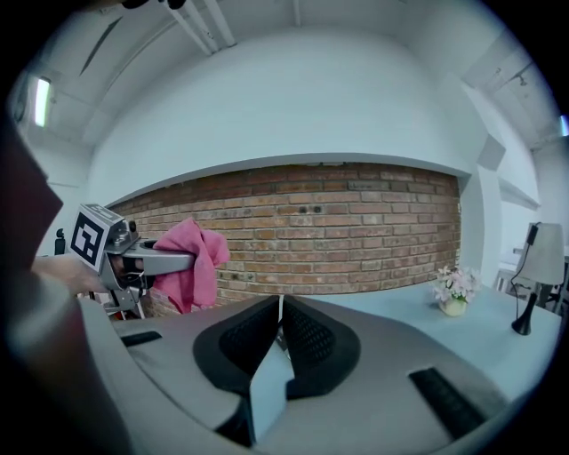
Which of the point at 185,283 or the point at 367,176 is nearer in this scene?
the point at 185,283

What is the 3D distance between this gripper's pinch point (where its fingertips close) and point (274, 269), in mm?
588

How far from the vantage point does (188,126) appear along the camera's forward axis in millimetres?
580

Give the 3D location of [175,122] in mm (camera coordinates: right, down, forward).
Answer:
(-711, -683, 596)

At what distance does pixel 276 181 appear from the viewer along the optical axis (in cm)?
66.1

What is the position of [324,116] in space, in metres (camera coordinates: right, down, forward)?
(0.178, -0.491, 0.490)

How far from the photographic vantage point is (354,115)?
470 mm

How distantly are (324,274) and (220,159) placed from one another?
2.448ft

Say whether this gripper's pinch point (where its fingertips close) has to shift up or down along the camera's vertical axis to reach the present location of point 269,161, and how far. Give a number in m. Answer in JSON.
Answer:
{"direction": "up", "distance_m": 0.346}

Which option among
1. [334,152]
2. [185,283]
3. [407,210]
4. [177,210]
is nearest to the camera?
[185,283]

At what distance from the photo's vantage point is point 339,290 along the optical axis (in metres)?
0.623

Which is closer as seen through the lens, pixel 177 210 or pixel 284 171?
pixel 284 171

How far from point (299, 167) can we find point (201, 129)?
581mm

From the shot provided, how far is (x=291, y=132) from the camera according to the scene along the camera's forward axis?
510 millimetres

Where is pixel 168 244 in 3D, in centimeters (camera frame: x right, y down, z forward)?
(-17.3, 2.8, 16.4)

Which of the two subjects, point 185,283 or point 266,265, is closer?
point 185,283

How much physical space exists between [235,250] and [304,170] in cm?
55.4

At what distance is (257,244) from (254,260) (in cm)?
8.7

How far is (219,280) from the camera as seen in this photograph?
0.712 meters

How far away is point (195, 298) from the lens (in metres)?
0.157

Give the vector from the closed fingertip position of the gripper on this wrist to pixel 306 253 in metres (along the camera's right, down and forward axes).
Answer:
(0.115, 0.081, 0.540)

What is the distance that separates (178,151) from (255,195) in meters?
0.539

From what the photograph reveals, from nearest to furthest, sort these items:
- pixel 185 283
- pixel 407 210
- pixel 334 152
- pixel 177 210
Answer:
pixel 185 283 < pixel 334 152 < pixel 407 210 < pixel 177 210

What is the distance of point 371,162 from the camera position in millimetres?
546

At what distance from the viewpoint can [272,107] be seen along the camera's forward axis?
0.517 m

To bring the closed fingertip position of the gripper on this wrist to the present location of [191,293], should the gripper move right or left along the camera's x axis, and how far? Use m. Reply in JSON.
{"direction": "left", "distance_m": 0.131}

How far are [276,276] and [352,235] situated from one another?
438 mm
